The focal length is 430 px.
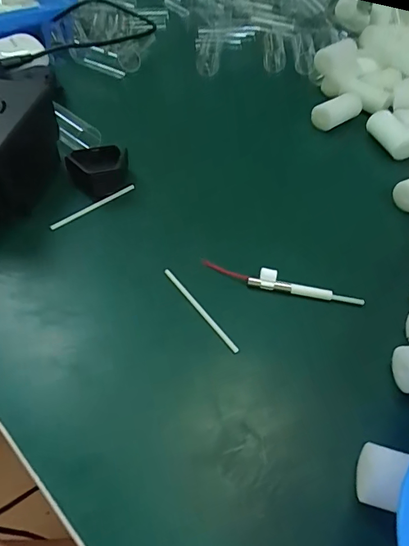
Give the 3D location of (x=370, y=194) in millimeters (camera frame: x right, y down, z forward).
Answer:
(124, -59, 319)

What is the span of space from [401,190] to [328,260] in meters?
0.07

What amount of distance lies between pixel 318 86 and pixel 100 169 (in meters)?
0.23

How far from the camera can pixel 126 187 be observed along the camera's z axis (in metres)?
0.27

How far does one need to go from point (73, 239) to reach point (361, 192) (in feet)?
0.70

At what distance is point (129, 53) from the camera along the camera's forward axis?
393 millimetres

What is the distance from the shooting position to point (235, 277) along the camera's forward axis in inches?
9.08

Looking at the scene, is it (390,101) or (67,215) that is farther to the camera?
(390,101)

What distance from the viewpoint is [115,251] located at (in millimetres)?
270

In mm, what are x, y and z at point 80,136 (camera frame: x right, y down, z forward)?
(-86, -94, 293)

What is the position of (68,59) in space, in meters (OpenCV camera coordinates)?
(-0.125, -0.196, 0.387)

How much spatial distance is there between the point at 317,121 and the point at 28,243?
0.24 metres

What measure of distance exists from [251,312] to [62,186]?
0.14 metres

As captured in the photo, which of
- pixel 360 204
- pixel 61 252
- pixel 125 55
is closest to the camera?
pixel 61 252

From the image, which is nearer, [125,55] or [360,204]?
[360,204]

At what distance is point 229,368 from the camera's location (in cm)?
25.2

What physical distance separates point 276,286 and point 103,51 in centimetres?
29.0

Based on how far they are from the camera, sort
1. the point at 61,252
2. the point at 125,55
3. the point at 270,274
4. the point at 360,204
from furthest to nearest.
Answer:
the point at 125,55 → the point at 360,204 → the point at 61,252 → the point at 270,274

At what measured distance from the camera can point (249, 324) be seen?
0.24 meters

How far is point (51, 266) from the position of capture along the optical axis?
258 millimetres

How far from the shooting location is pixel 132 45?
1.309 ft

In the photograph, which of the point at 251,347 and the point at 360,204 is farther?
the point at 360,204

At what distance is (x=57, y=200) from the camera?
0.26 meters
